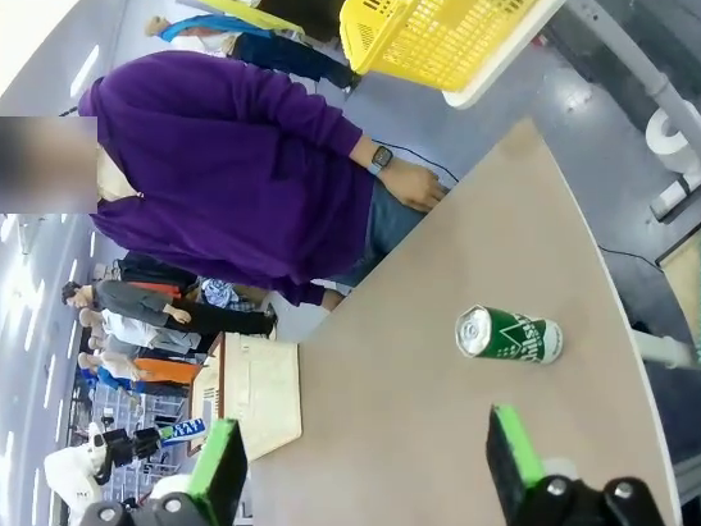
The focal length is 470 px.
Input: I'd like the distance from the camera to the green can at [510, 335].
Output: approx. 0.44 meters
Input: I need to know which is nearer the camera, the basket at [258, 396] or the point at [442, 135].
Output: the basket at [258, 396]
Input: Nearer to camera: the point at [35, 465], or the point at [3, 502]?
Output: the point at [3, 502]
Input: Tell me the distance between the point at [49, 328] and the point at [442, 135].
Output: approx. 5.44 meters
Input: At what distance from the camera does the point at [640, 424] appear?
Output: approx. 0.38 meters
